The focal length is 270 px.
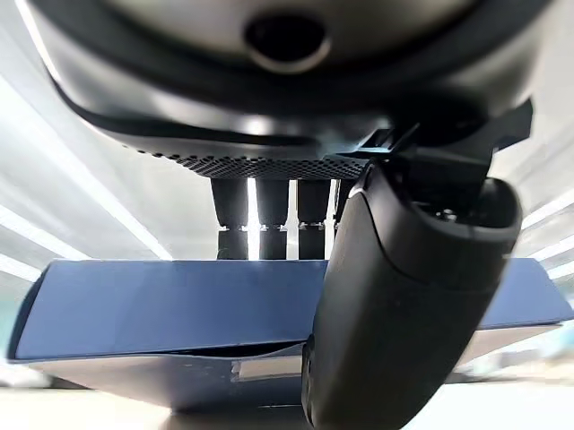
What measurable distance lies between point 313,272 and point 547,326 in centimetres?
11.1

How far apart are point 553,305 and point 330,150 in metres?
0.14

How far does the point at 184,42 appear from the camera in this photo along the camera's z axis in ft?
0.15

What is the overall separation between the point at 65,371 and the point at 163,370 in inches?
1.31

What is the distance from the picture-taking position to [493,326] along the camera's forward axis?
4.62 inches

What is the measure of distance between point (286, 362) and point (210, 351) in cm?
3.4

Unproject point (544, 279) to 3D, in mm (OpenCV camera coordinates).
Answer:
(123, 28, 136)

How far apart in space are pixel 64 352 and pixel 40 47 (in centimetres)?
9.4

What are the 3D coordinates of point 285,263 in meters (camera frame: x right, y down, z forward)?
(-0.006, 0.017, 0.118)

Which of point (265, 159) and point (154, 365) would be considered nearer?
point (265, 159)

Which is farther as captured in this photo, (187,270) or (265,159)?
(187,270)

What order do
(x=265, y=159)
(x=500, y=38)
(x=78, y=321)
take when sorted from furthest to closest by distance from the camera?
1. (x=78, y=321)
2. (x=265, y=159)
3. (x=500, y=38)

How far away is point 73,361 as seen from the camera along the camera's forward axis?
0.300 ft

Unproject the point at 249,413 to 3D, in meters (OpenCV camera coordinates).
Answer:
(-0.048, 0.184, 0.266)

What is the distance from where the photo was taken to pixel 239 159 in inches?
2.82

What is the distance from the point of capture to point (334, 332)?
7.6 centimetres

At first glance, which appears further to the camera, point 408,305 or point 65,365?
point 65,365

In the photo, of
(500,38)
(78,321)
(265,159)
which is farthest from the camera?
(78,321)

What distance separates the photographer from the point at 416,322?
0.203ft

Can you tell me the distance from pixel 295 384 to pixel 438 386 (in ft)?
0.37

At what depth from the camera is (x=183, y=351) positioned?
0.09m

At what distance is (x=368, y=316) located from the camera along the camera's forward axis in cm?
6.5

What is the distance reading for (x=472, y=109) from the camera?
53 millimetres
